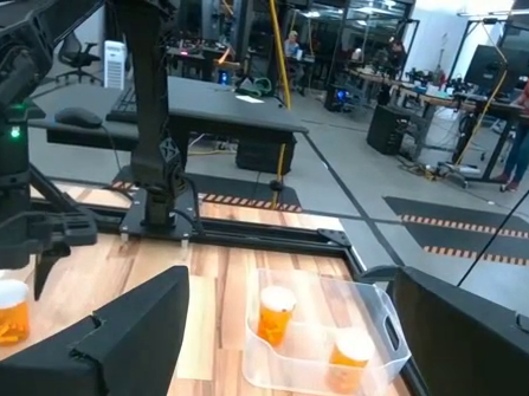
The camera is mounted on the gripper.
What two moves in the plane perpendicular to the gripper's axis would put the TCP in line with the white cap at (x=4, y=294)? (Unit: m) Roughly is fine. 0.30 m to the left, 0.18 m down
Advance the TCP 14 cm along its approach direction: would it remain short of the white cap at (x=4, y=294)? yes
